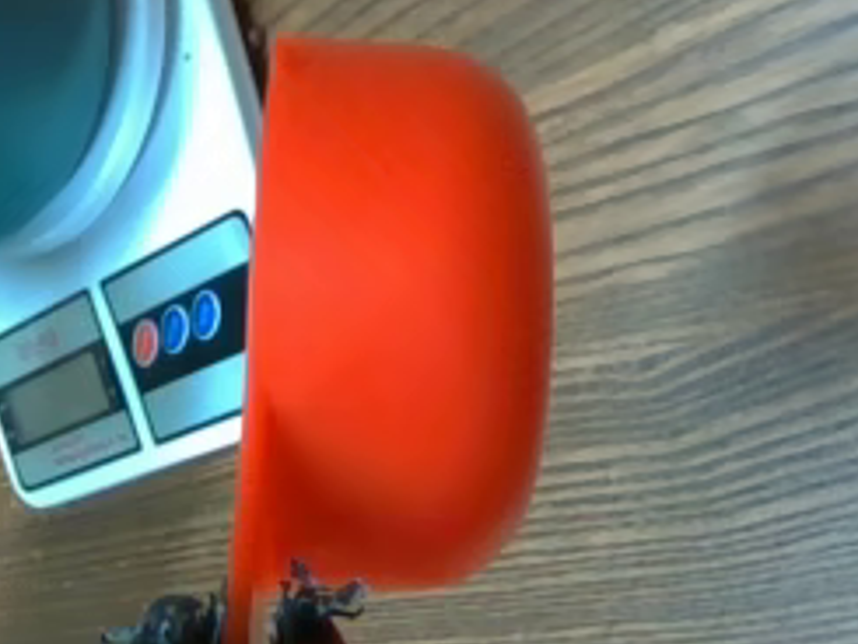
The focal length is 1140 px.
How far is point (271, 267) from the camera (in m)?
0.104
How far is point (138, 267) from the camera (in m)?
0.356
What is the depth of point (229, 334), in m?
0.335
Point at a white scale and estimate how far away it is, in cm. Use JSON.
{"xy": [103, 302], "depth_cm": 36.8}
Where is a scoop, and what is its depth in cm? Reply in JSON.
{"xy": [397, 302], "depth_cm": 10.3}
